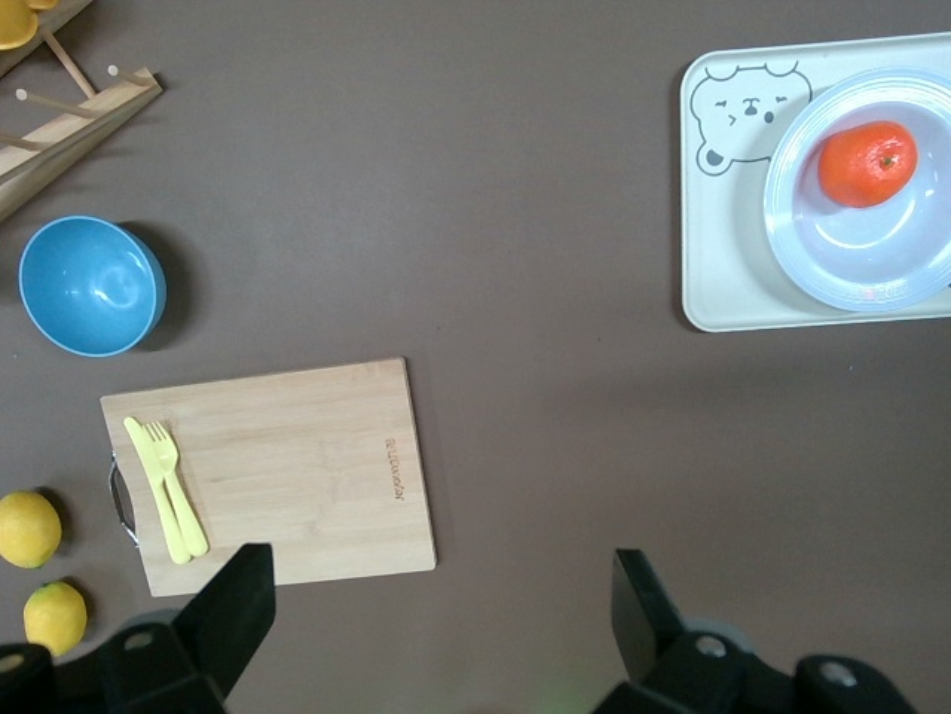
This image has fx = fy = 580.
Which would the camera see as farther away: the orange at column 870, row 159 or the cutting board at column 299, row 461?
the cutting board
